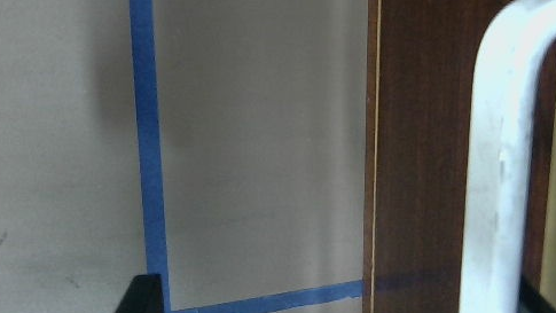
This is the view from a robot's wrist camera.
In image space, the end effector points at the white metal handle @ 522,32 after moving up.
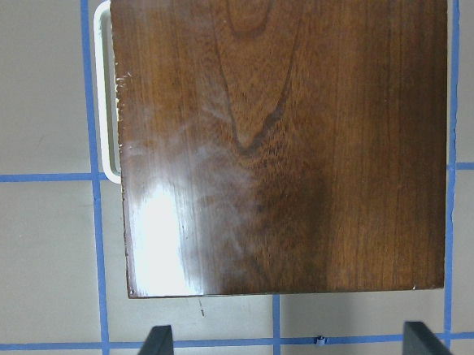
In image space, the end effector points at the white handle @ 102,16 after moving up.
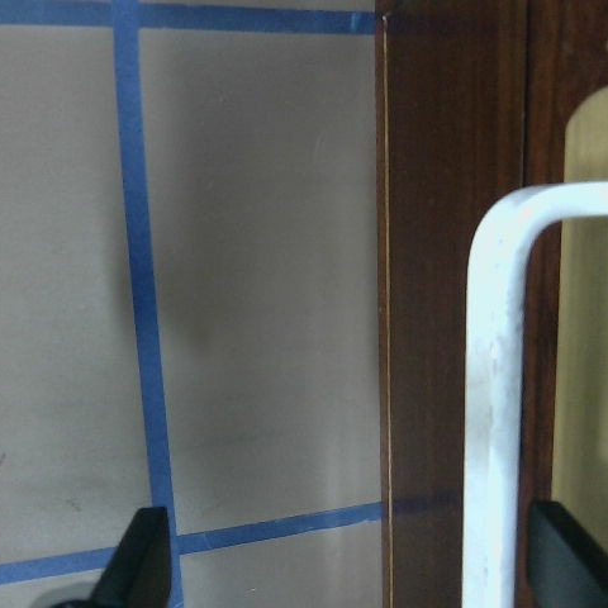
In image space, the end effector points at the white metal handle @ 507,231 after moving up.
